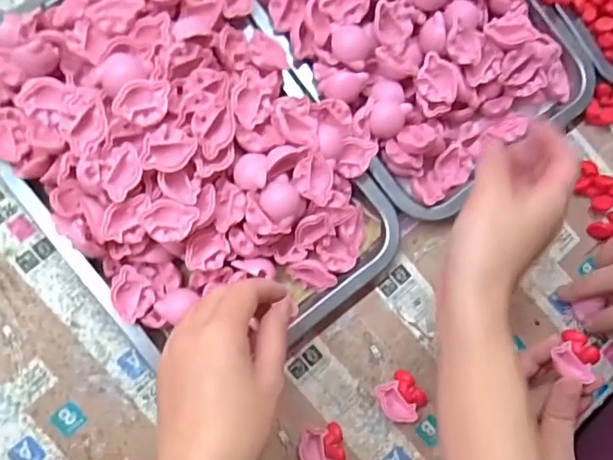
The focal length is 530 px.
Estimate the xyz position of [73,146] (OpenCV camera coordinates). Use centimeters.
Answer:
(-15.0, -5.3, 35.3)

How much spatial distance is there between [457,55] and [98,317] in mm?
331

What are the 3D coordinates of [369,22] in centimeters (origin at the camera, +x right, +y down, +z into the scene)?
(4.7, -15.3, 40.7)

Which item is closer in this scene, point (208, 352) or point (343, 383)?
point (208, 352)

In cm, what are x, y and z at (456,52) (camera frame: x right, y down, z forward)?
(11.3, -13.2, 40.9)

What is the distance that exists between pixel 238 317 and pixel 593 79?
37.2 cm

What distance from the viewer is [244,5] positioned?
41.8 centimetres

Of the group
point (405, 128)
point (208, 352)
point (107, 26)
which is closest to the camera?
point (208, 352)

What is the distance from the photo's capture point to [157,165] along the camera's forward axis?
0.356m

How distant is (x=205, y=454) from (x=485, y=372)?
0.471ft

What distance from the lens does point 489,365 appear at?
0.262m

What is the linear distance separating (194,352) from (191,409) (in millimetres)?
28

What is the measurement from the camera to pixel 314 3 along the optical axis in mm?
401

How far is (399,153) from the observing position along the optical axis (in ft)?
1.335

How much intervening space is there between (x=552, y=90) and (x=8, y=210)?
0.440 metres

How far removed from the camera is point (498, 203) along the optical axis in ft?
0.928

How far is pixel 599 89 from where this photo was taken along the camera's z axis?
46.6 cm

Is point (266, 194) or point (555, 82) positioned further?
point (555, 82)

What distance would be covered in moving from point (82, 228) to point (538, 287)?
35.5 cm

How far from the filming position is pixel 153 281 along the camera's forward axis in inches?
14.97

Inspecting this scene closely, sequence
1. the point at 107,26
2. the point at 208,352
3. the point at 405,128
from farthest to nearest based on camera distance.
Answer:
the point at 405,128 → the point at 107,26 → the point at 208,352

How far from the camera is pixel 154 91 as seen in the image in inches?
14.04

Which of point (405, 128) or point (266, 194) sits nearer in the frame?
point (266, 194)
